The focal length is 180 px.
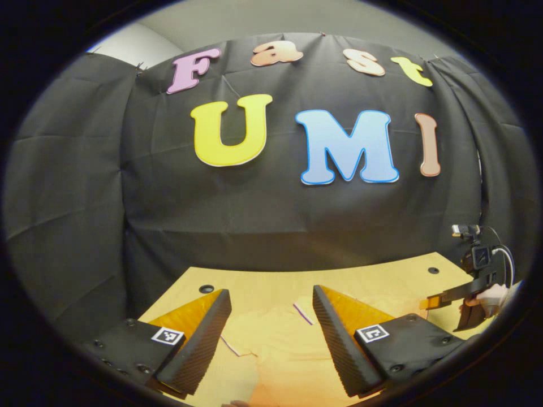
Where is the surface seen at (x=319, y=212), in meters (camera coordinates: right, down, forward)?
(0.185, 0.041, 0.683)

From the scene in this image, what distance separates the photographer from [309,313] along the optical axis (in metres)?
0.429

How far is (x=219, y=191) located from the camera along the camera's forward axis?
0.740 m

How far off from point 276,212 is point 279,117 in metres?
0.473

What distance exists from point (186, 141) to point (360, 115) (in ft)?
2.637

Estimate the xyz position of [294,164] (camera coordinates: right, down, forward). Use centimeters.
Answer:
(9.5, -17.8, 71.1)

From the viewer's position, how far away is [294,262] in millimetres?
699

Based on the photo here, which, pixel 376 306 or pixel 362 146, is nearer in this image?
pixel 376 306

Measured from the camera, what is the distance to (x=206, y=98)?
0.756 metres

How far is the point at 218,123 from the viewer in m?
0.745

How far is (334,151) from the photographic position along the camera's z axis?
26.32 inches

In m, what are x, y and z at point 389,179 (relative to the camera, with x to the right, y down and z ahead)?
(0.475, -0.113, 0.614)

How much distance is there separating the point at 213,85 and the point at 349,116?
727mm

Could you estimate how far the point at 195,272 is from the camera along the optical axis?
68.5cm

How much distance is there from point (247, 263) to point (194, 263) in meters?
0.265

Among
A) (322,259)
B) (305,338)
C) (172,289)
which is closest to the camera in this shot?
(305,338)

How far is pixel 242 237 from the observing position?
72.2cm

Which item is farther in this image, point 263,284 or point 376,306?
point 263,284

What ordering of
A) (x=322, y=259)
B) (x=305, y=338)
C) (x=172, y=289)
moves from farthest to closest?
(x=322, y=259) > (x=172, y=289) > (x=305, y=338)

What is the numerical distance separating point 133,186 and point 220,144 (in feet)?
1.888

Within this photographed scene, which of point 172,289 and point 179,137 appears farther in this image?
point 179,137

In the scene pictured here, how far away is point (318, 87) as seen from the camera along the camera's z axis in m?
0.676

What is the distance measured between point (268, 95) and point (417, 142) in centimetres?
73.3
